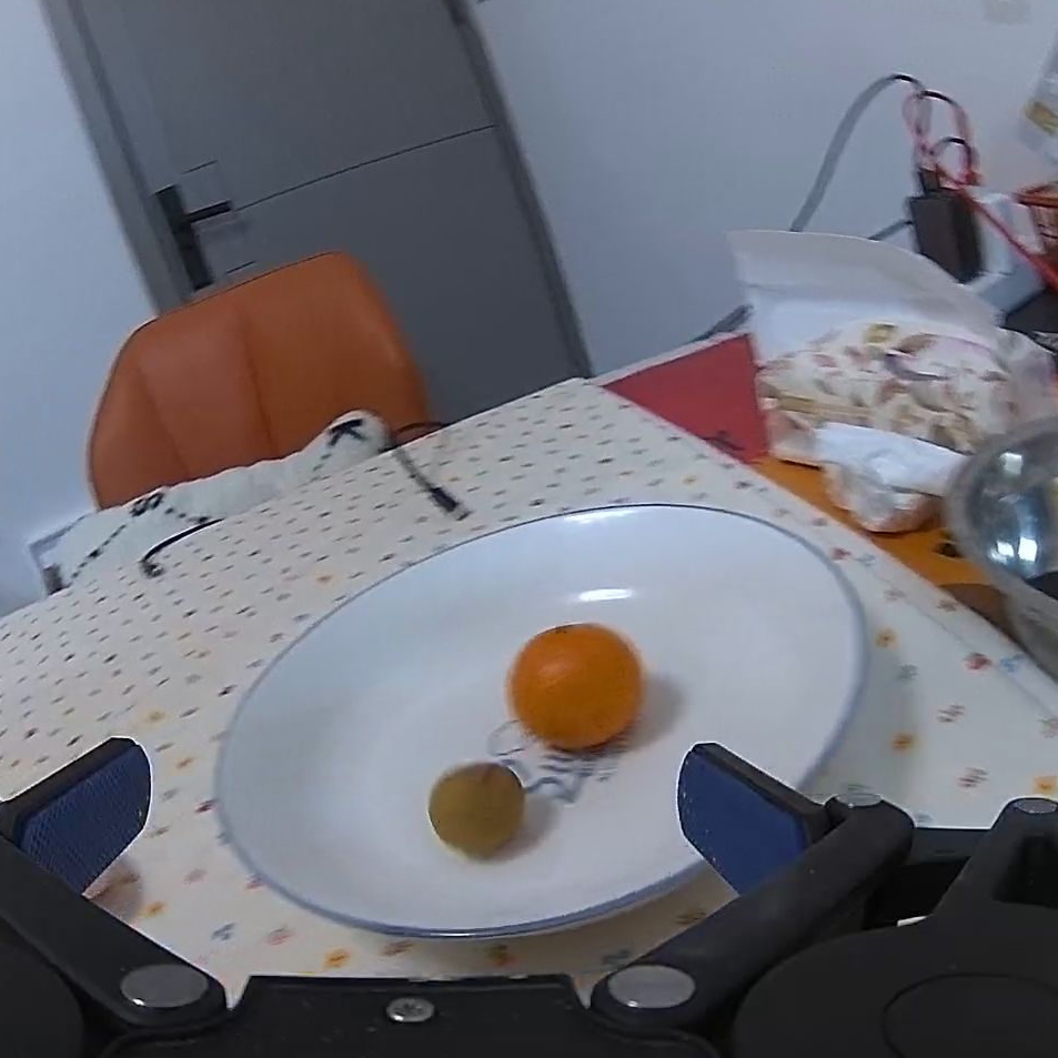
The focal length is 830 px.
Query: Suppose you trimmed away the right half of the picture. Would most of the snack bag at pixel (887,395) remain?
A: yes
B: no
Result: B
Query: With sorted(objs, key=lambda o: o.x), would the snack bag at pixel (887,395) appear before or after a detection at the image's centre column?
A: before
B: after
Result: B
